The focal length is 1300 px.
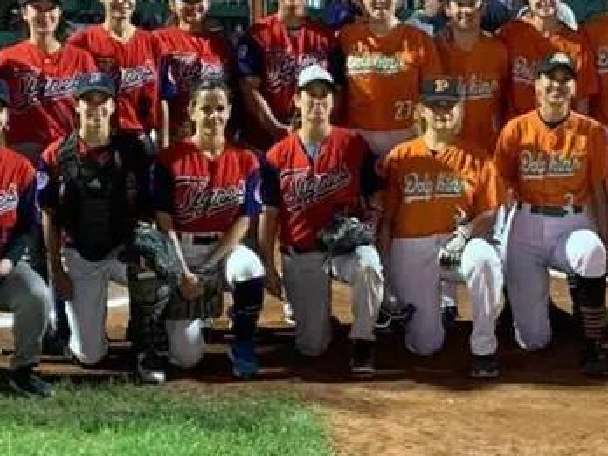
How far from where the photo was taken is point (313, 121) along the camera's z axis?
20.2 ft

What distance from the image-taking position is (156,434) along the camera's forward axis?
16.1 feet

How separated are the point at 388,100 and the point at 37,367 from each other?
2158 mm

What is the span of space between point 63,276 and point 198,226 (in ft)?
2.16

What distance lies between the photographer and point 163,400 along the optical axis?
5.47 m

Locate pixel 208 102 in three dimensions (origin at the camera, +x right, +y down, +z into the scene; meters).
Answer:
(-0.44, -0.59, 6.06)

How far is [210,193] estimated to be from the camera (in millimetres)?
6159

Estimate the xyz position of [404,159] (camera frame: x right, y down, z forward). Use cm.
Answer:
(49, -33, 628)

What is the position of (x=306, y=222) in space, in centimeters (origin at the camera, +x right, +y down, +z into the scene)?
(2, -3, 625)

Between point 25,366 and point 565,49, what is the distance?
3137mm

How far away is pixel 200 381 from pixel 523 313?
5.46 feet

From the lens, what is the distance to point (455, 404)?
218 inches

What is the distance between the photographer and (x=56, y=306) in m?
6.41

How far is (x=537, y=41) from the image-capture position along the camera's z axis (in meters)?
6.80

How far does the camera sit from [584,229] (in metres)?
6.28

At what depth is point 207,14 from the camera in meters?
6.93

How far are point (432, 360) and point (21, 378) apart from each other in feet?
6.43

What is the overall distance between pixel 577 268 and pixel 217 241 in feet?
5.61
